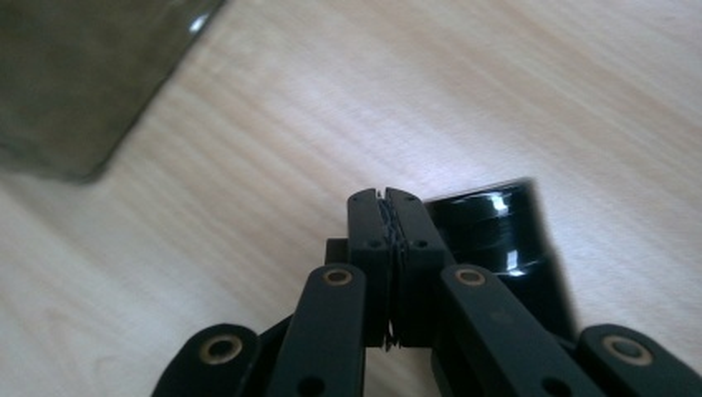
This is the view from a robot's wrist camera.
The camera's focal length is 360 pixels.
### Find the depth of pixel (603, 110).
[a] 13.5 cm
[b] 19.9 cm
a

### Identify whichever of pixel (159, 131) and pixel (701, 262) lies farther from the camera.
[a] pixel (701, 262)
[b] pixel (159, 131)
b

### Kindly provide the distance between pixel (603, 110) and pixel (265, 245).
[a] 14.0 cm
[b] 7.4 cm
a

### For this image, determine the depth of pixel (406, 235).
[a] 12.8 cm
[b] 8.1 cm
b

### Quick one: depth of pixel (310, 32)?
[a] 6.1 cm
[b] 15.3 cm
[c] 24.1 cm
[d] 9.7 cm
b

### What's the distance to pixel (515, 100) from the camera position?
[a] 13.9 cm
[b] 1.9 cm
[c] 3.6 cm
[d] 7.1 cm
a

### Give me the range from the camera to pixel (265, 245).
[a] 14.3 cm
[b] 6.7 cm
a

